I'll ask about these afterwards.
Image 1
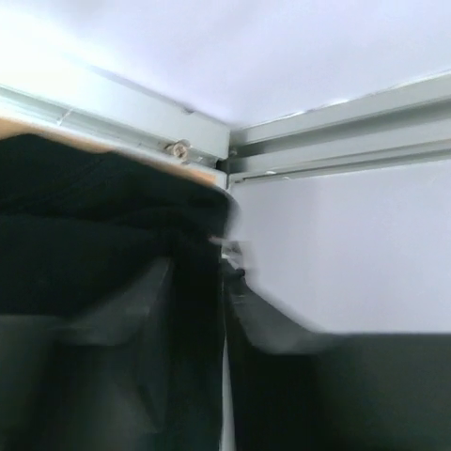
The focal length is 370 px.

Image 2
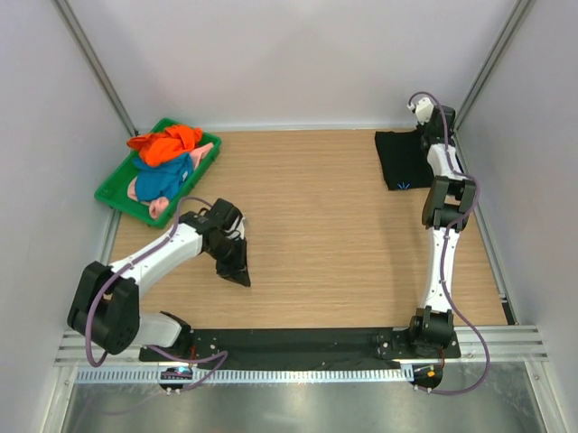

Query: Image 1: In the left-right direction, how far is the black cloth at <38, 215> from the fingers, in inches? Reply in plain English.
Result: Something like 2.2 in to the left.
